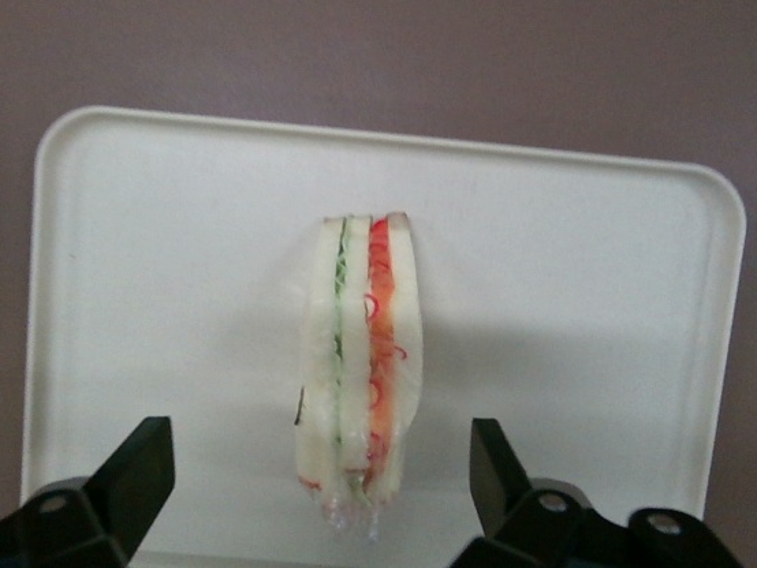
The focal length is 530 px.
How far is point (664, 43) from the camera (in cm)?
28.4
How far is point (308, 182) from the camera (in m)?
0.285
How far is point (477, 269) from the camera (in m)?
0.290
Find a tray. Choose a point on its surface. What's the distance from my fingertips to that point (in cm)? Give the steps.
Where the fingertips would meet: at (326, 428), depth ≈ 16.3 cm
Tray: at (578, 275), depth ≈ 29.1 cm
Ahead = object depth - fingertip depth = 29.1 - 16.3 = 12.8 cm
Right of the fingertips ≈ 12.9 cm
Down from the fingertips ≈ -4.3 cm
Distance = sqrt(ahead^2 + right^2 + down^2) = sqrt(12.8^2 + 12.9^2 + (-4.3)^2) = 18.7 cm
